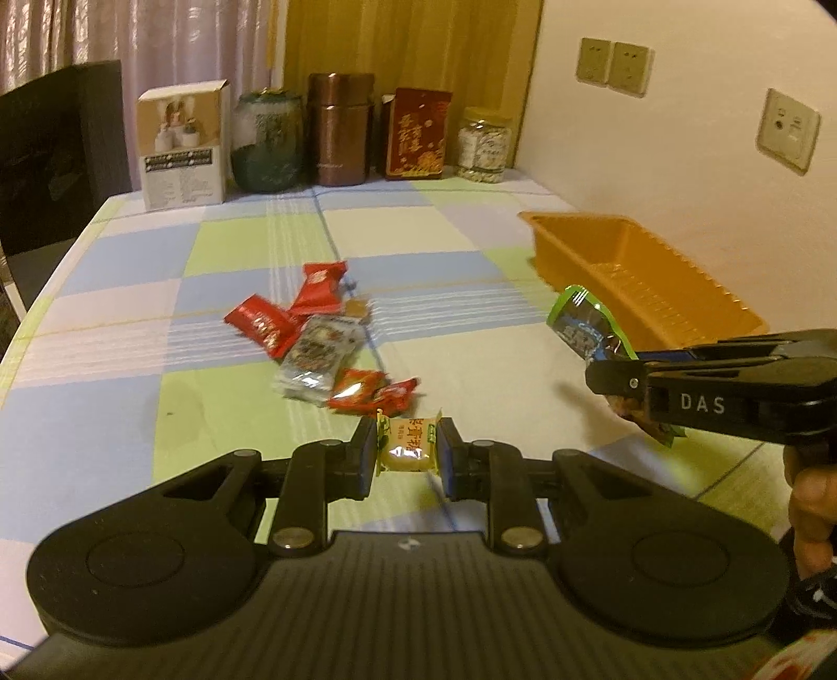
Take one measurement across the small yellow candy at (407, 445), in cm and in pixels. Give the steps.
Actual size ≈ 2.1 cm
Endpoints: (407, 472), (408, 418)
Apparent size = √((408 - 407)² + (472 - 418)²) = 54 px
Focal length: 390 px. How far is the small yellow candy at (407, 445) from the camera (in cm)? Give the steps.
Distance = focal length × actual size / apparent size = 390 × 2.1 / 54 = 15.2 cm
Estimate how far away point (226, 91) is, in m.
0.46
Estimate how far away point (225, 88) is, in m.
0.45
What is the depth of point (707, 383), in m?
0.11
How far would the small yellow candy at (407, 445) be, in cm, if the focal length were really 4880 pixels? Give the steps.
Distance = focal length × actual size / apparent size = 4880 × 2.1 / 54 = 189.8 cm
